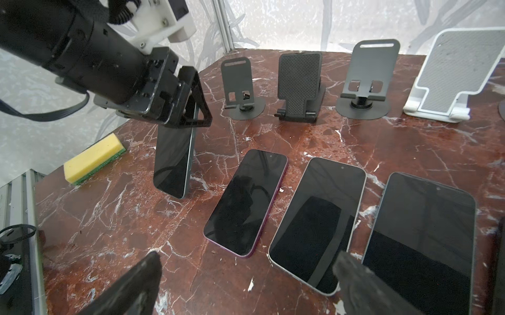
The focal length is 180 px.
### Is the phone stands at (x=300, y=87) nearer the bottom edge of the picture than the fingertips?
No.

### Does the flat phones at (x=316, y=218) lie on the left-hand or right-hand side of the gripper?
Should be right.

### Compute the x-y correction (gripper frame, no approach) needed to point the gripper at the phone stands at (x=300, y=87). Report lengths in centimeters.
It's 9.6 centimeters to the right and 5.4 centimeters up in the gripper's frame.

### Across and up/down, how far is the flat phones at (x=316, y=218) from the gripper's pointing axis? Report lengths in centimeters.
The sideways and vertical offset from the gripper's axis to the flat phones at (x=316, y=218) is 8.4 centimeters to the right and 6.3 centimeters down.

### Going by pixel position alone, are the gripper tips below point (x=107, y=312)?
No.

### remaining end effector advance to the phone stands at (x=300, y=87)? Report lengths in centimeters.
25.5 centimeters along the approach axis.

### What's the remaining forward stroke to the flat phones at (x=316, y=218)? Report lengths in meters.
0.093 meters ahead.

